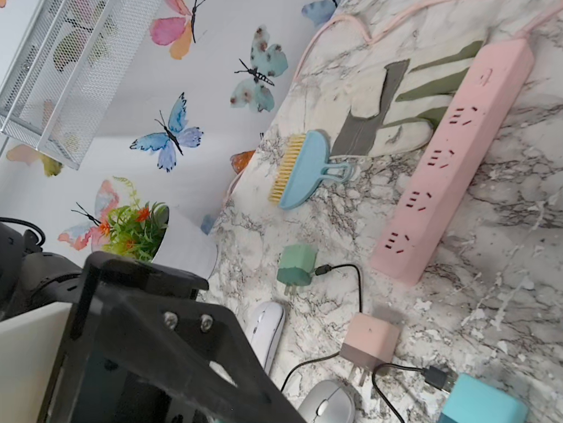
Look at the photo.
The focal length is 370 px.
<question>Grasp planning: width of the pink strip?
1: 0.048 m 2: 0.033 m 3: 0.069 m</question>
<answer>1</answer>
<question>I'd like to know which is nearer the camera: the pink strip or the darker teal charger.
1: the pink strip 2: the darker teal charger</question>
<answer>2</answer>
